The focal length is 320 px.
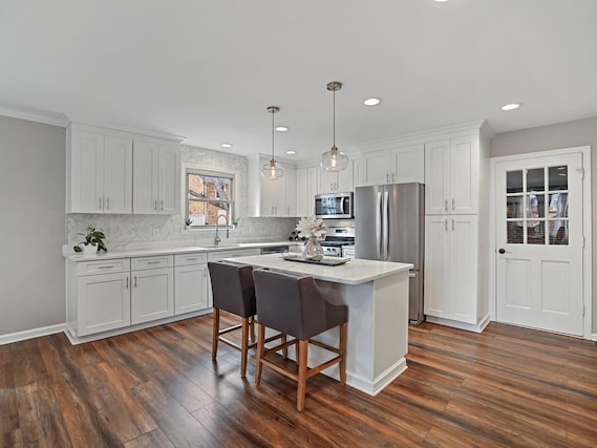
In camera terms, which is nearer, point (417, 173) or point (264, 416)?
point (264, 416)

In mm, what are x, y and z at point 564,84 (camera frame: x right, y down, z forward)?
(2196, -1148, 2607)

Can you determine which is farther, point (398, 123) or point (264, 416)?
point (398, 123)

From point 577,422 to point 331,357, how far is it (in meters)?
1.66

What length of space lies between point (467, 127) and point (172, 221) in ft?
13.3

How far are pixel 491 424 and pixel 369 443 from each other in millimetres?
830

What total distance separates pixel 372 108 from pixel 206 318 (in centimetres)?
332

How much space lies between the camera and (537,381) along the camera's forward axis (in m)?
2.55

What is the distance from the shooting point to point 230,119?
3600 millimetres

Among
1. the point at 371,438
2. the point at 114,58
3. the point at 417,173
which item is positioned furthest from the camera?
the point at 417,173

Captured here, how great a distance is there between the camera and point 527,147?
3829 mm

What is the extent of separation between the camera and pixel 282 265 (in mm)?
2840

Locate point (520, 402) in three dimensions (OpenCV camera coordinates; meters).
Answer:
(1.58, 1.27, 2.26)

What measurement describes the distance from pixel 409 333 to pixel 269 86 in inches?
118

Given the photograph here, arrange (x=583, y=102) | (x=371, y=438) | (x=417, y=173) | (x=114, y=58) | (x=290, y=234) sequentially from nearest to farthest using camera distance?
1. (x=371, y=438)
2. (x=114, y=58)
3. (x=583, y=102)
4. (x=417, y=173)
5. (x=290, y=234)

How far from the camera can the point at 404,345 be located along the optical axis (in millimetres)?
2804

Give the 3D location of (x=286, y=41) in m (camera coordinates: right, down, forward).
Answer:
(-0.07, -1.16, 2.06)

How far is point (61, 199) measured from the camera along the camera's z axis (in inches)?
149

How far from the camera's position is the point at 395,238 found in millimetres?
4114

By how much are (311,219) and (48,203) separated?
3.04 metres

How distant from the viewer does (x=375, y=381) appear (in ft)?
7.86

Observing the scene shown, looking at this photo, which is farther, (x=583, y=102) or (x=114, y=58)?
(x=583, y=102)

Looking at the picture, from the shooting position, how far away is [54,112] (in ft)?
11.4
